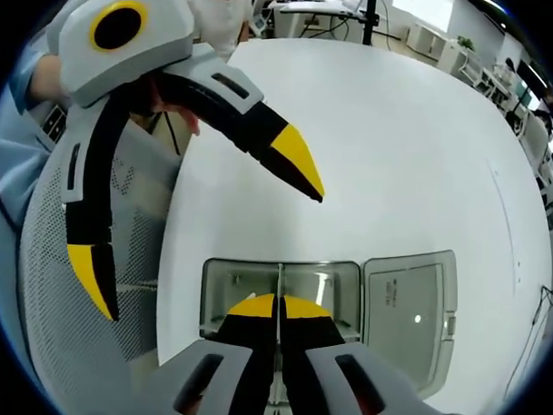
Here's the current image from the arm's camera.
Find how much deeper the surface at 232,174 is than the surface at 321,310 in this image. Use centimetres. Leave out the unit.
13.2
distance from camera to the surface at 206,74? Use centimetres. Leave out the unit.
8.8
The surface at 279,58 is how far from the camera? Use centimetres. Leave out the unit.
34.4
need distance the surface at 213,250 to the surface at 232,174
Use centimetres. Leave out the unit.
8.9
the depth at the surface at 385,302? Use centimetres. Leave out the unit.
12.5
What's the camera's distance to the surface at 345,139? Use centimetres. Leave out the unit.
22.8
